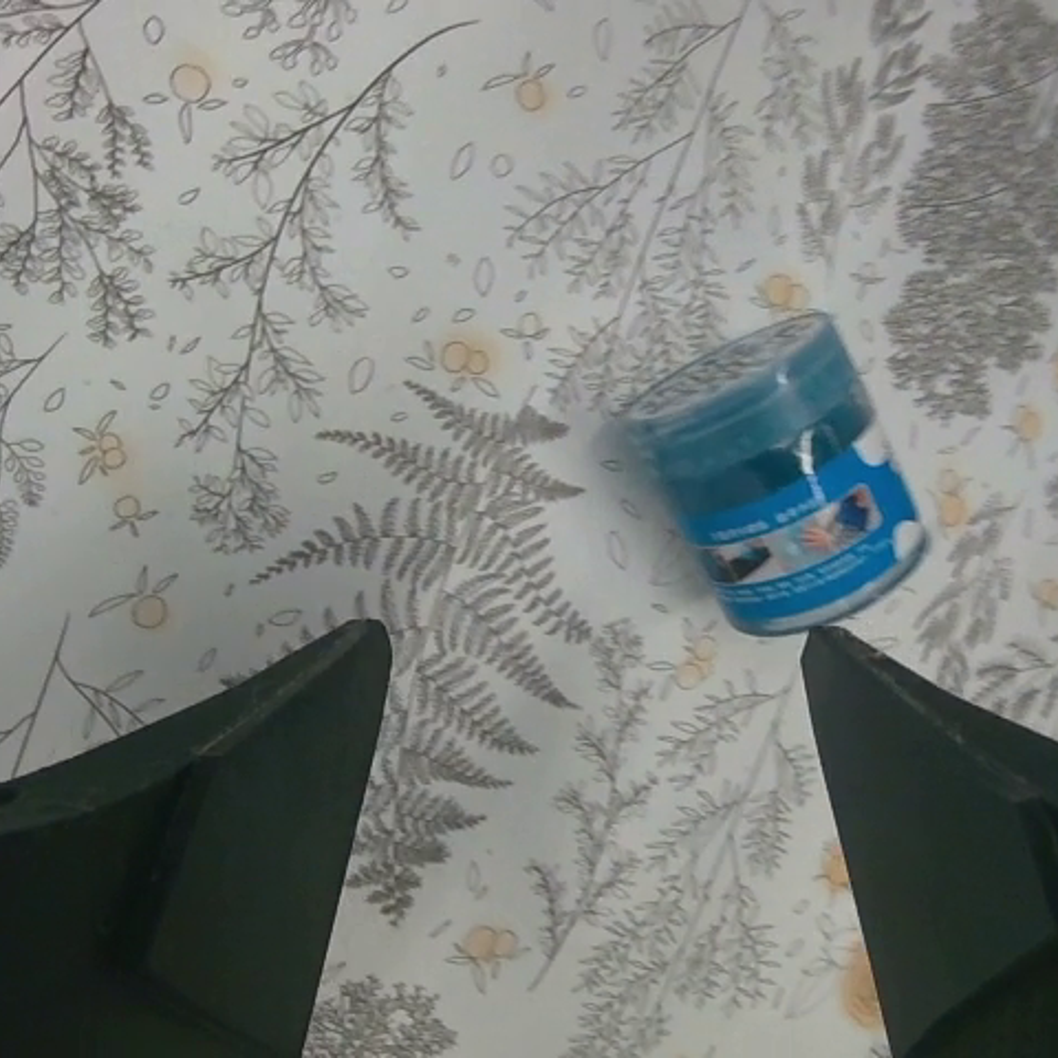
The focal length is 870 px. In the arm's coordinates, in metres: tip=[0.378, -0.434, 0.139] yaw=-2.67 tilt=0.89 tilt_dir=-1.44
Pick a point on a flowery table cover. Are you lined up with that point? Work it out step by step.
Flowery table cover: pixel (298, 287)
Spot straight below the gripper: (451, 579)
Offset right in the picture ≈ -0.041 m
Offset up in the picture ≈ 0.079 m
Picture right, in the arm's axes = (cos(yaw), sin(yaw)) = (cos(-2.67), sin(-2.67)) = (-0.891, -0.454)
Picture up, in the arm's axes = (-sin(yaw), cos(yaw)) = (0.454, -0.891)
Move = offset right × picture right + offset up × picture up = -0.041 × (-0.891, -0.454) + 0.079 × (0.454, -0.891) = (0.072, -0.052) m
Target = tip + move = (0.378, -0.434) + (0.072, -0.052) = (0.450, -0.486) m
Length of the move = √(0.072² + (-0.052)²) = 0.089 m
Lined up (within 0.02 m)? 0.089 ≥ 0.02, so no
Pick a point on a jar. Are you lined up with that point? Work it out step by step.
Jar: pixel (763, 446)
Spot straight below the gripper: (451, 579)
Offset right in the picture ≈ 0.066 m
Offset up in the picture ≈ 0.037 m
Picture right, in the arm's axes = (cos(yaw), sin(yaw)) = (cos(-2.67), sin(-2.67)) = (-0.891, -0.454)
Picture up, in the arm's axes = (-sin(yaw), cos(yaw)) = (0.454, -0.891)
Move = offset right × picture right + offset up × picture up = 0.066 × (-0.891, -0.454) + 0.037 × (0.454, -0.891) = (-0.042, -0.063) m
Target = tip + move = (0.378, -0.434) + (-0.042, -0.063) = (0.336, -0.497) m
Length of the move = √((-0.042)² + (-0.063)²) = 0.076 m
Lined up (within 0.02 m)? 0.076 ≥ 0.02, so no
